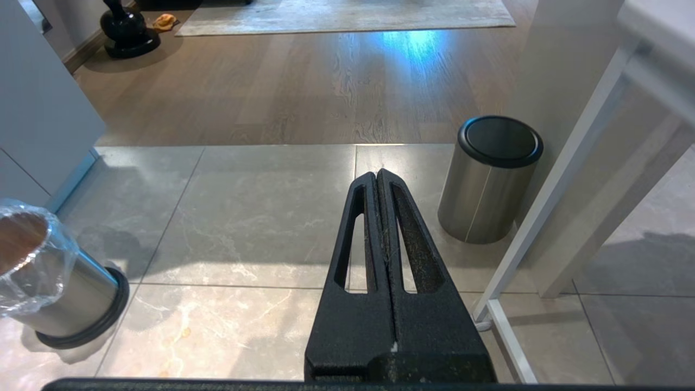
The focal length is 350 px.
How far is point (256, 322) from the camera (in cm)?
88.7
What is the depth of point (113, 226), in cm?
111.2
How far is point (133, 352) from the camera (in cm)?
85.1
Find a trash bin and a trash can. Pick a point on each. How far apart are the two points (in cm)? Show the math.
Trash bin: pixel (63, 295), depth ≈ 77.0 cm
Trash can: pixel (498, 150), depth ≈ 84.6 cm
Gap across the image ≈ 105.2 cm
Depth gap = 84.6 - 77.0 = 7.6 cm
Distance = √(gap across the image² + depth gap²) = √(105.2² + 7.6²) = 105.5 cm
